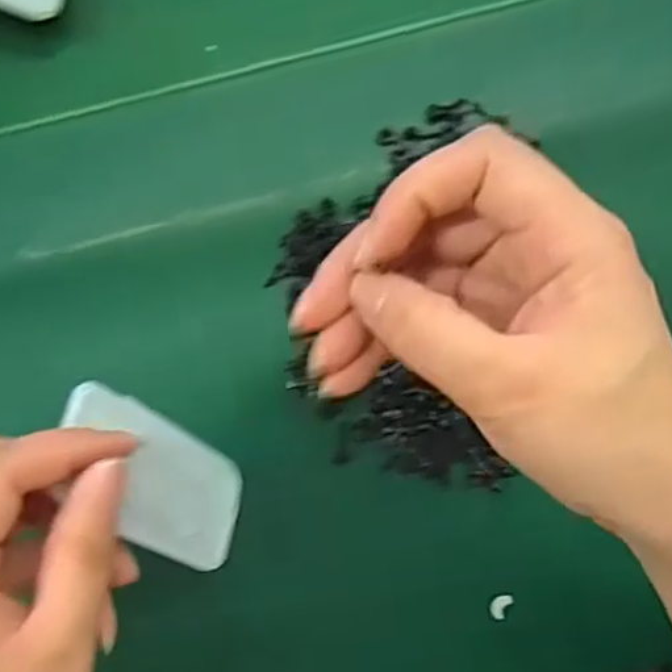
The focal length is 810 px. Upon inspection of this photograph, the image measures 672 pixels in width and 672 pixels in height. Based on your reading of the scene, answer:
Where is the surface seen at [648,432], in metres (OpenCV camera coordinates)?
(0.080, 0.027, 0.222)

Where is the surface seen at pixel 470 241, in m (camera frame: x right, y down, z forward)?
(0.037, -0.025, 0.248)

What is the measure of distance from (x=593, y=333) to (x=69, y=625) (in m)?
0.160

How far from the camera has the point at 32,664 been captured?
0.199 meters

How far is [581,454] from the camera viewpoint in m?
0.224

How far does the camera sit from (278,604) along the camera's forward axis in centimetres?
33.3

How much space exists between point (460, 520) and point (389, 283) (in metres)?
0.151

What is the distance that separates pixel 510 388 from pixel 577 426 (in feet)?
0.065

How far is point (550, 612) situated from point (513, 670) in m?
0.029

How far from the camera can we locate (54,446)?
225mm

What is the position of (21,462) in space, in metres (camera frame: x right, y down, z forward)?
(-0.087, 0.035, 0.214)

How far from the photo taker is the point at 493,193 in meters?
0.231

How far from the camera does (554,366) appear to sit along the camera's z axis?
0.221m

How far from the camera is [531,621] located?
345 mm

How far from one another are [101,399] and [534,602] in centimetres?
20.6

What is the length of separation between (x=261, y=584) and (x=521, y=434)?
156 millimetres

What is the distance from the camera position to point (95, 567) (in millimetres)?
220

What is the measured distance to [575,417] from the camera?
221 mm

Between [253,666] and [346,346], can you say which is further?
[253,666]
